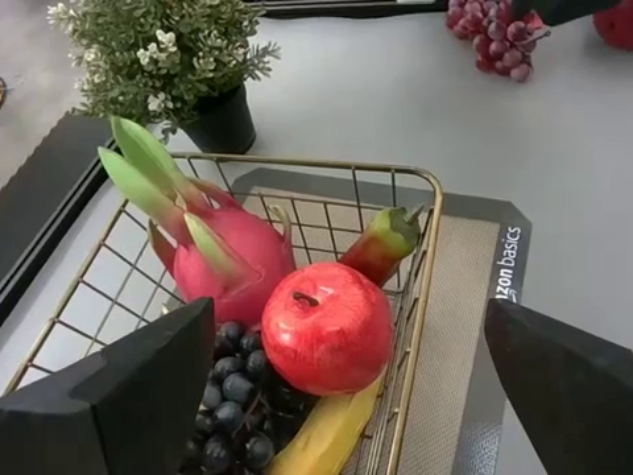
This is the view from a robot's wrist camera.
Estimate how far from the lens the pepper near (383, 243) is. -> 26.4 cm.
Need to know the nearer one: the red apple near (327, 327) or the pink dragon fruit near (223, 257). -> The red apple.
What is the distance between the camera and the banana near (323, 429)? -> 26.9 cm.
distance from camera to the surface at (54, 153)? -> 203.1 cm.
What's the as-the-crow-flies distance from the surface at (466, 99) to the surface at (207, 294)? -> 33.8 cm.
What distance separates the surface at (49, 173) from the pepper near (383, 243)? -> 213.8 cm.
